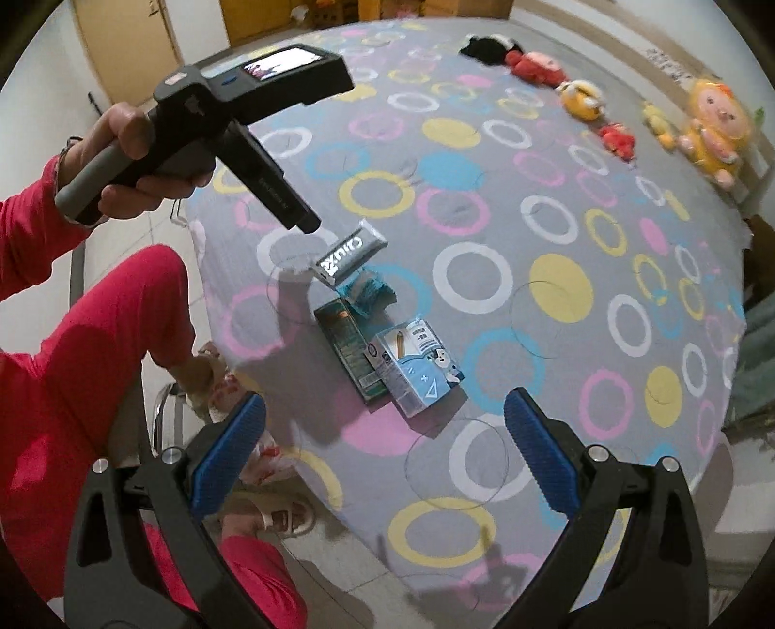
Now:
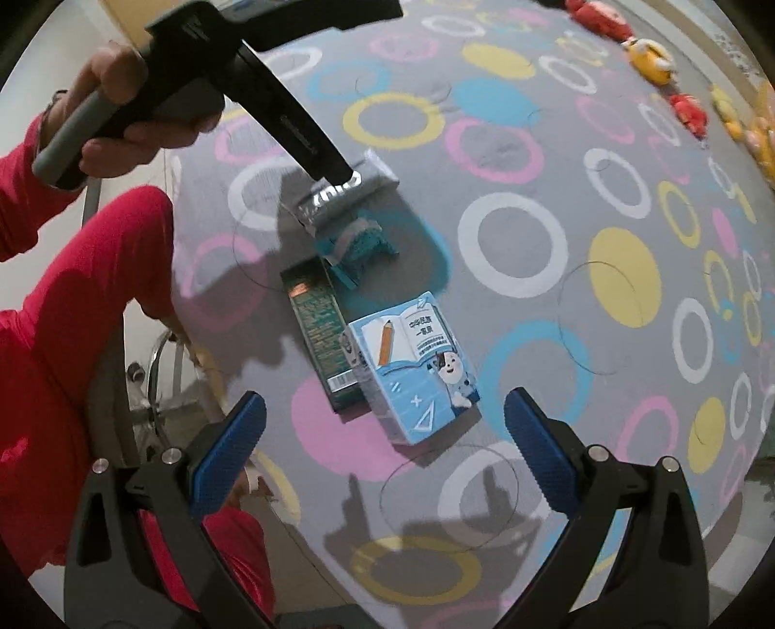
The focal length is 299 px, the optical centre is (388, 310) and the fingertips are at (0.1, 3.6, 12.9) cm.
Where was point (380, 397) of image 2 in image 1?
[401, 380]
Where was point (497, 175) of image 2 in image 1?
[456, 230]
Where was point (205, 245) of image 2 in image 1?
[240, 295]
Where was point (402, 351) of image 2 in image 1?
[410, 349]
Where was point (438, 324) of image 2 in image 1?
[430, 332]
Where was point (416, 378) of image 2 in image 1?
[422, 364]
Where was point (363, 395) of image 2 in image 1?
[385, 386]
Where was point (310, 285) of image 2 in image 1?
[337, 318]
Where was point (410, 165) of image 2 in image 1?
[394, 229]
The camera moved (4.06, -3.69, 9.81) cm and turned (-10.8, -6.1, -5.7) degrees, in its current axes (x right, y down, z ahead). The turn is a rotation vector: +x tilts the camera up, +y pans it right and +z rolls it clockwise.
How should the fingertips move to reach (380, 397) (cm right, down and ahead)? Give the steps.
In image 1: (401, 380)
Lens distortion: small
Without the rotation = (401, 380) rotated by (10.8, 6.1, 5.7) degrees = (428, 325)
Parallax in y = 325 − 397 = -72 px
Pixels from centre = 325 − 310 = 15 px
Depth = (focal length × move down − pixels from centre × move ahead) ÷ parallax = (299 × (-3.69) − 15 × 9.81) ÷ (-72) = (-1103.31 − 147.15) ÷ (-72) = -1250.46 ÷ (-72) = 17.4 cm
Right of the camera = (x − centre x) × depth ÷ focal length = (380 − 388) × 17.4 ÷ 299 = -0.5 cm
Down from the camera = (y − centre y) × depth ÷ focal length = (397 − 310) × 17.4 ÷ 299 = 5.1 cm
From the fingertips = (right, down, depth) − fingertips = (-0.5, 5.1, 17.4) − (0.1, 3.6, 12.9) = (-0.6, 1.5, 4.5) cm
Between the fingers? no
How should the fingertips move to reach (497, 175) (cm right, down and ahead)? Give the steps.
In image 1: (456, 230)
Lens distortion: too large to triangulate
Estimated depth ≈ 25.8 cm
Right of the camera ≈ 10.7 cm
Down from the camera ≈ -13.2 cm
From the fingertips = (right, down, depth) − fingertips = (10.7, -13.2, 25.8) − (0.1, 3.6, 12.9) = (10.6, -16.8, 12.9) cm
Between the fingers? no
